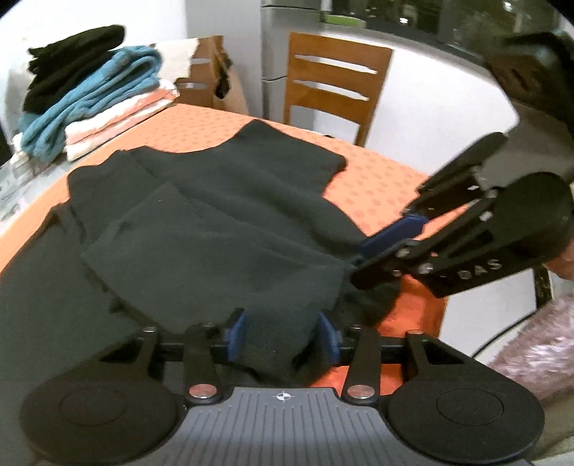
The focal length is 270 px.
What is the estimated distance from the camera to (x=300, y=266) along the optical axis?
0.731ft

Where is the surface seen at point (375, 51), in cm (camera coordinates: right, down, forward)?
(31.7, -69.5, 70.8)

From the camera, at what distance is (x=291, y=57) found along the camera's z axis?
872 millimetres

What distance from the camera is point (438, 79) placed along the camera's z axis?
42.80 inches

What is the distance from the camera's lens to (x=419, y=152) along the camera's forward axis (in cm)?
146.9

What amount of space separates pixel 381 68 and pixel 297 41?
0.351 meters

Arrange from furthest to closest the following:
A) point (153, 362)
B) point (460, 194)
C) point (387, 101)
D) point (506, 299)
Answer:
point (387, 101) → point (506, 299) → point (460, 194) → point (153, 362)

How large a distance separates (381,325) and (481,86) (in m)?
1.578

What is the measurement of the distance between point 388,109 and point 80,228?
1.666 m

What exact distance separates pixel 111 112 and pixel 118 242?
357mm

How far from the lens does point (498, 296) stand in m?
1.103

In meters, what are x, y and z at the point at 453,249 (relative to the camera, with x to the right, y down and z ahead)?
(0.082, -0.001, 0.111)

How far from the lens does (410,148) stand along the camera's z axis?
4.901 ft

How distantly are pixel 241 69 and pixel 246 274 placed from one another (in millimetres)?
1270

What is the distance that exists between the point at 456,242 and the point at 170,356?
140mm

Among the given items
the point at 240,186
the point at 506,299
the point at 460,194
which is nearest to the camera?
the point at 460,194

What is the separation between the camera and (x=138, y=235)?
9.32 inches

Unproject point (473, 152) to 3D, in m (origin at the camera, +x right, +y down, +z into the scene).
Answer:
(0.141, -0.073, 0.155)

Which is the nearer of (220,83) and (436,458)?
(436,458)

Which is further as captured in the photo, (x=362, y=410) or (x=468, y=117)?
(x=468, y=117)

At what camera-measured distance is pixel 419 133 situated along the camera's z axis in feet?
4.514

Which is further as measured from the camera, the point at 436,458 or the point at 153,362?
the point at 153,362

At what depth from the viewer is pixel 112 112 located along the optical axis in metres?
0.398
